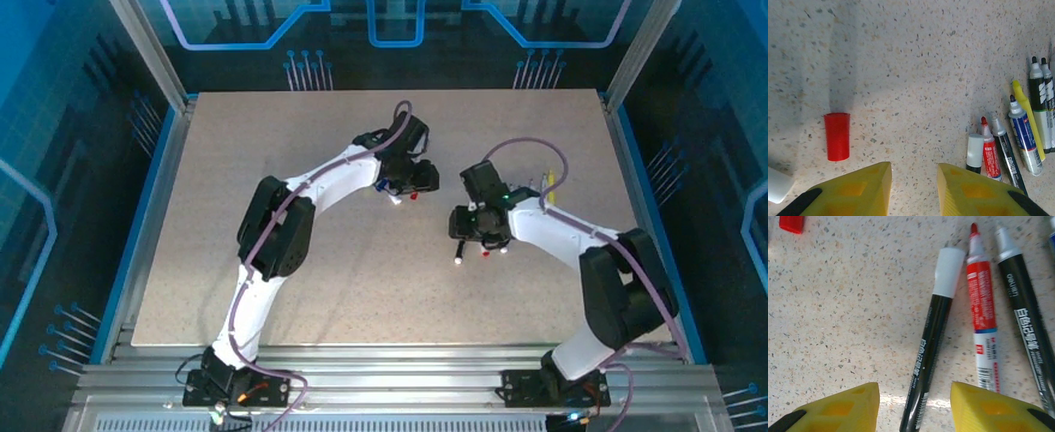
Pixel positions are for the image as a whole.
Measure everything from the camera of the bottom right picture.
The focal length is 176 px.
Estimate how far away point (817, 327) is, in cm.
15.2
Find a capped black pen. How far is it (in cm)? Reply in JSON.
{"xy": [931, 351], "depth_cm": 12.1}
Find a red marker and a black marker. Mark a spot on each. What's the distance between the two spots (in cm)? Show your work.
Red marker: pixel (982, 312), depth ≈ 11.2 cm
Black marker: pixel (1025, 310), depth ≈ 10.6 cm
Difference in the image plane ≈ 2.5 cm
Depth difference = 11.2 − 10.6 = 0.6 cm
Total distance = √(difference in the image plane² + depth difference²) = √(2.5² + 0.6²) = 2.6 cm
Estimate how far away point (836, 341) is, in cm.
15.0
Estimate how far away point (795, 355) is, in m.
0.160
